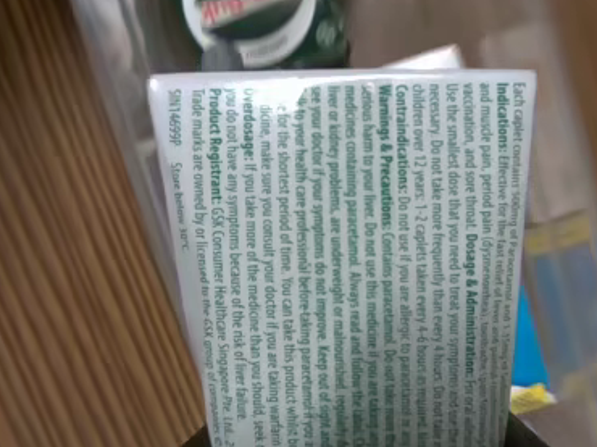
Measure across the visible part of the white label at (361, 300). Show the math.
Physical span ≈ 4.5 cm
Edges: (183, 300), (517, 300)
Apparent span = 517 - 183 = 334 px
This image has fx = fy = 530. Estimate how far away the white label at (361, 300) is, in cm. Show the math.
Distance = focal length × physical span / apparent span = 530 × 4.5 / 334 = 7.1 cm
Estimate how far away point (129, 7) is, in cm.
24.3
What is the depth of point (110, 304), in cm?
25.2
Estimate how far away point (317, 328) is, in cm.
7.1
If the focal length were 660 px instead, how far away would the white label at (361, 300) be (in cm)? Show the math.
Distance = focal length × physical span / apparent span = 660 × 4.5 / 334 = 8.9 cm
